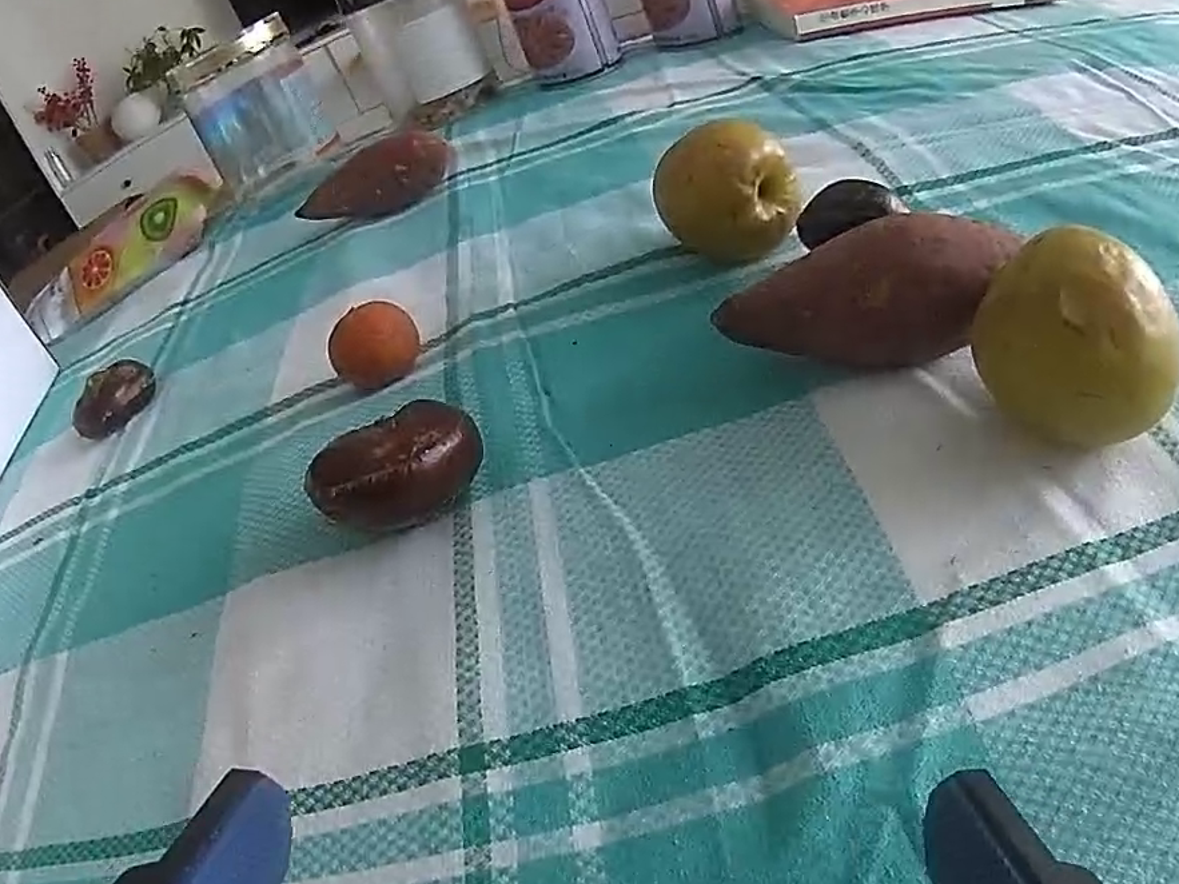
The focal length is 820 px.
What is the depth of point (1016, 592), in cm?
15.3
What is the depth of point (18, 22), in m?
1.959
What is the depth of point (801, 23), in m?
0.413
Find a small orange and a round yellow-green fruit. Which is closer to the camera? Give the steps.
Small orange: pixel (378, 338), depth ≈ 26.9 cm
Round yellow-green fruit: pixel (1075, 338), depth ≈ 14.6 cm
Comparison: 14.6 < 26.9
Closer to the camera: round yellow-green fruit
